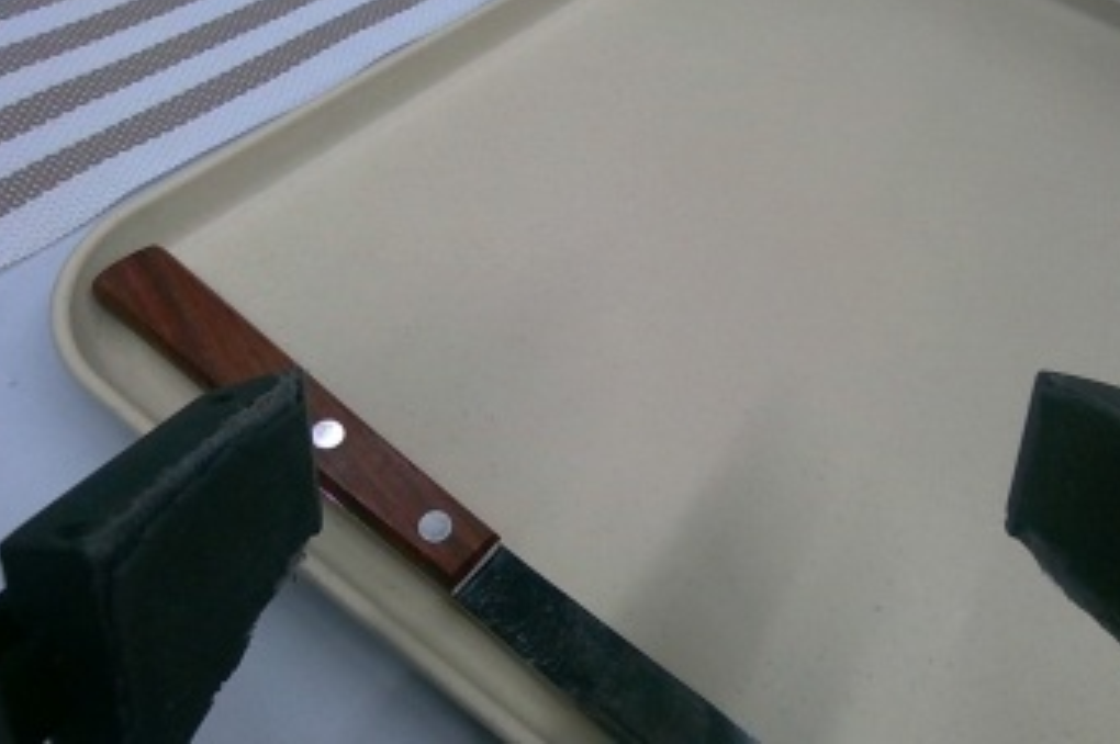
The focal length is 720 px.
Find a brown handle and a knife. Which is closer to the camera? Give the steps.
Brown handle: at (149, 291), depth ≈ 14.5 cm
Knife: at (630, 696), depth ≈ 12.3 cm
Depths: 12.3 < 14.5
Closer: knife
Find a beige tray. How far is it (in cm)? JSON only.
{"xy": [683, 245], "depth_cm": 19.5}
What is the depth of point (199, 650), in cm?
6.6
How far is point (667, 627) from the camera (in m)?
0.14
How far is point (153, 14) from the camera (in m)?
0.22
